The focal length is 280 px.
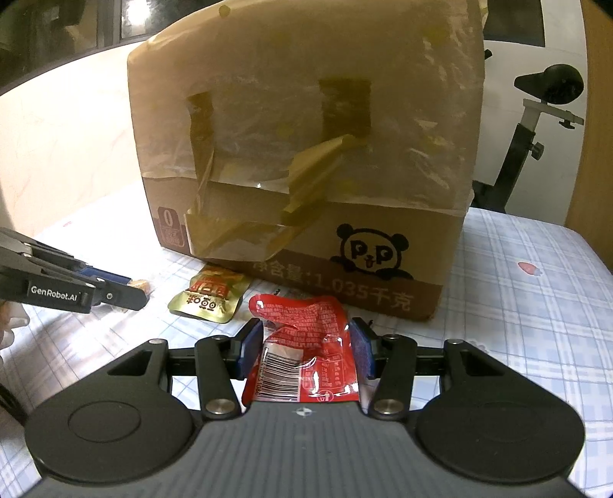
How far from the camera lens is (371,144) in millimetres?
145

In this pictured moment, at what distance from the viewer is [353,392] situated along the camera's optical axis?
119 millimetres

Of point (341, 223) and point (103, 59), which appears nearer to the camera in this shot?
point (341, 223)

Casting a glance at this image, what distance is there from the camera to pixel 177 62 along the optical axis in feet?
0.557

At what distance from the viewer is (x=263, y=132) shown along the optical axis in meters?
0.171

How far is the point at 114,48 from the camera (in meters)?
0.760

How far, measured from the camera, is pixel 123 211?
1.451 ft

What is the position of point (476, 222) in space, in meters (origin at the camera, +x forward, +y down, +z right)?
(0.330, -0.042, 0.229)

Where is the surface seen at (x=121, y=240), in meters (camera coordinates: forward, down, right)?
(0.334, -0.018, -0.242)

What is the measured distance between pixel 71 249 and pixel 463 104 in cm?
48.4

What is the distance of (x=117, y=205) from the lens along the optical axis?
18.96 inches

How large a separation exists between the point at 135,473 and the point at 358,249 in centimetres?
16.6

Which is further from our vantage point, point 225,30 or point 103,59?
point 103,59

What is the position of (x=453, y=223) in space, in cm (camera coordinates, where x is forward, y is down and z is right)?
(14.7, -1.7, 8.5)

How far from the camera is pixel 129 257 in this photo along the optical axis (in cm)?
29.2

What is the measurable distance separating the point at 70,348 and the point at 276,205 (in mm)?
201

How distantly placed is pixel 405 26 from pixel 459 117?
54 mm

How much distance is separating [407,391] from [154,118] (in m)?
0.264

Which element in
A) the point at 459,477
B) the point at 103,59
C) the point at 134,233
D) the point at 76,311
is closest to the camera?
the point at 459,477

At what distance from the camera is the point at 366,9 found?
104mm

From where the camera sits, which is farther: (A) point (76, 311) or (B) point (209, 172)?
(B) point (209, 172)

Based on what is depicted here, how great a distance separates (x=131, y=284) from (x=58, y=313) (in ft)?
0.314

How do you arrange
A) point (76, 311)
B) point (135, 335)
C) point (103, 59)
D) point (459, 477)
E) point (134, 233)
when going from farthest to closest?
point (103, 59)
point (134, 233)
point (135, 335)
point (76, 311)
point (459, 477)
